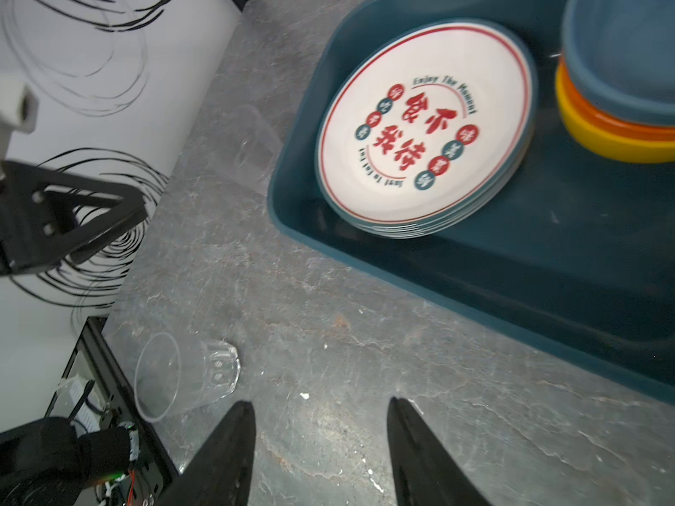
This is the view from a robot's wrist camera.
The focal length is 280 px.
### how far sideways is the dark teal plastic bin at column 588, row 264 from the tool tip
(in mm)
The left/right gap between the gripper fingers and the dark teal plastic bin at column 588, row 264 measures 197 millimetres to the right.

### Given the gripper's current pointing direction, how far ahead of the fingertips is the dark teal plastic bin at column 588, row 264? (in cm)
Along the tool axis, the dark teal plastic bin at column 588, row 264 sits beyond the tool tip by 11.5 centimetres.

